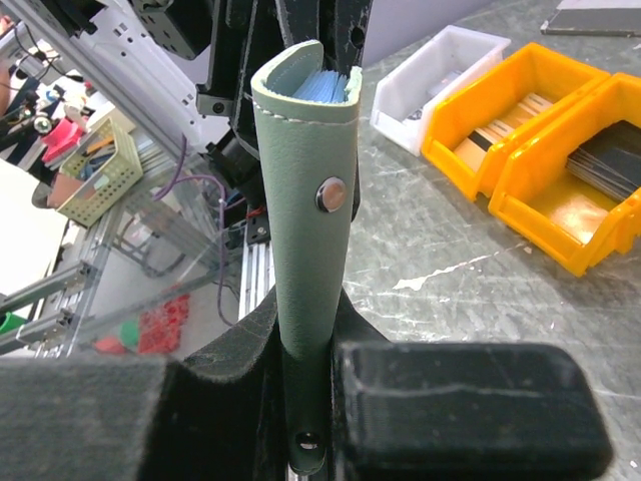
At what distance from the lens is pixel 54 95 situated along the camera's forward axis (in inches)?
50.48

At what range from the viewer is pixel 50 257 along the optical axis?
2.605 meters

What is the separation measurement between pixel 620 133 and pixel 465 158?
16.4 cm

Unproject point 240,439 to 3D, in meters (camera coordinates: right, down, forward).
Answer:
(-0.012, 0.028, 0.055)

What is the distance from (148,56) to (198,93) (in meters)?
0.356

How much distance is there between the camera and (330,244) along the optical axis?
0.075 meters

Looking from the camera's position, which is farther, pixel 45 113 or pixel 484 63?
pixel 45 113

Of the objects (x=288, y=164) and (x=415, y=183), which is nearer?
(x=288, y=164)

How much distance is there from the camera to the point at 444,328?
16.26 inches

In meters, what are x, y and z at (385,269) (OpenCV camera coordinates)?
(0.071, 0.039, 0.490)

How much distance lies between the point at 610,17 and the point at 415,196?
1.214 feet

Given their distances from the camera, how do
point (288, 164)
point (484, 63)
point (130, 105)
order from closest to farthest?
point (288, 164)
point (484, 63)
point (130, 105)

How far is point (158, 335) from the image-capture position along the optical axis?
668 millimetres

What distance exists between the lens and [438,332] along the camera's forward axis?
414mm

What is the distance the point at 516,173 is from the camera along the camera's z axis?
1.337 feet

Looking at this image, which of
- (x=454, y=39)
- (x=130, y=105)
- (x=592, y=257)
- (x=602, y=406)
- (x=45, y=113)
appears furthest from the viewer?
(x=45, y=113)

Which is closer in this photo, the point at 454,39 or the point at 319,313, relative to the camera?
the point at 319,313

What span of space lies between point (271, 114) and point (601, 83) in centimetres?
46.2

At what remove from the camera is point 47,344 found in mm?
757

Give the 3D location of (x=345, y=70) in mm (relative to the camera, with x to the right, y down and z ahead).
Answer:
(7, -72, 169)

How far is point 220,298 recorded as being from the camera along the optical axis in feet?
2.086

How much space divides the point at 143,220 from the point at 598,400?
2.840ft

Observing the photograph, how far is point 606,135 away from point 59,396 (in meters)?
0.515
